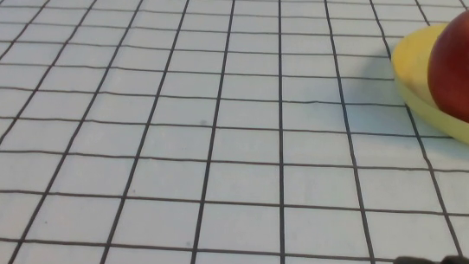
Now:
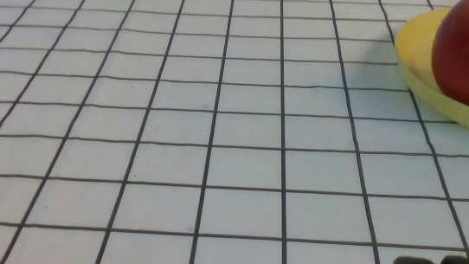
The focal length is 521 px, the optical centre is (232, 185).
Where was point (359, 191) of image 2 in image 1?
[357, 206]
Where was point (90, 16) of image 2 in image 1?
[91, 32]
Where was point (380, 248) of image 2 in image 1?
[378, 263]
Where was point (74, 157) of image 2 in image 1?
[74, 173]
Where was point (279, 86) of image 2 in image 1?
[277, 101]
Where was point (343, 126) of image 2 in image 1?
[340, 141]
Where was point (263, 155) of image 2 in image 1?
[261, 170]
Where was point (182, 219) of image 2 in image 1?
[180, 234]
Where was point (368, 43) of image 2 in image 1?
[365, 59]
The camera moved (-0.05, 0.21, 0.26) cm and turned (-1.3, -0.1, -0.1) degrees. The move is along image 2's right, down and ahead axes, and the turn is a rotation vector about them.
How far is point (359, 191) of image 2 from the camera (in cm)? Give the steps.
In image 1: (357, 206)
Lens distortion: small
Corrected for the turn = (357, 206) rotated by (1.3, 0.1, 0.1) degrees = (358, 194)
Disparity in y = 194 - 191 = 3 px, too small to triangulate
Estimated depth: about 31.3 cm
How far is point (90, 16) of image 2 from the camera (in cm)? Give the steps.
In image 1: (91, 32)
Lens distortion: small
Corrected for the turn = (91, 32) rotated by (1.3, 0.1, 0.1) degrees = (91, 19)
Disparity in y = 19 - 16 = 3 px, too small to triangulate
Estimated depth: about 49.1 cm
